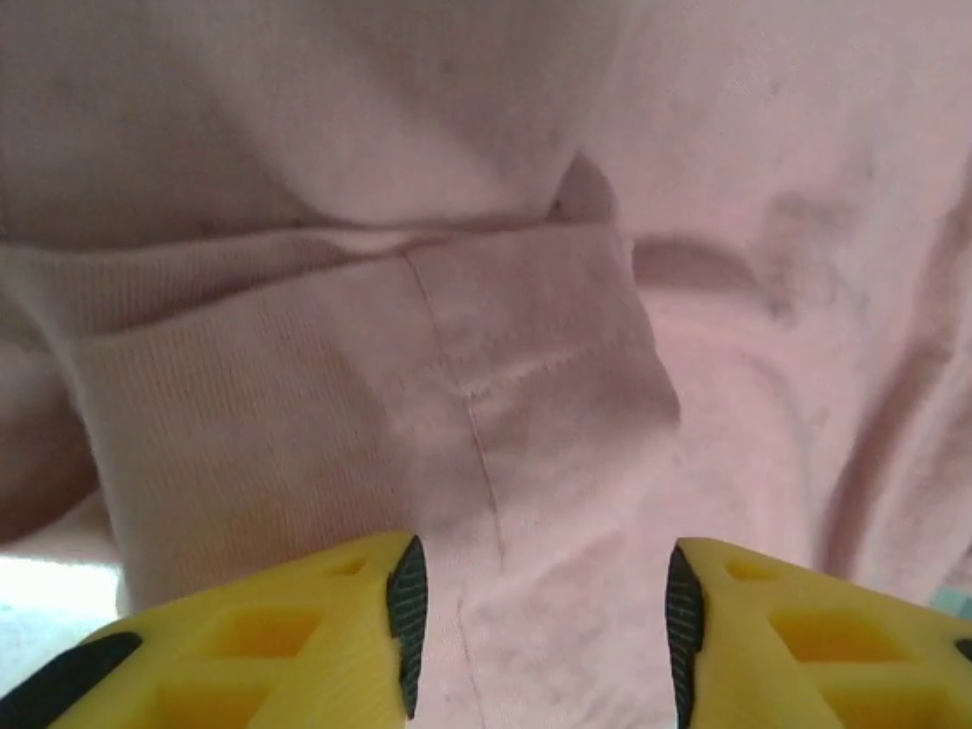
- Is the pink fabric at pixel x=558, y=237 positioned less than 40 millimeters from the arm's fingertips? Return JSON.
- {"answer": false}
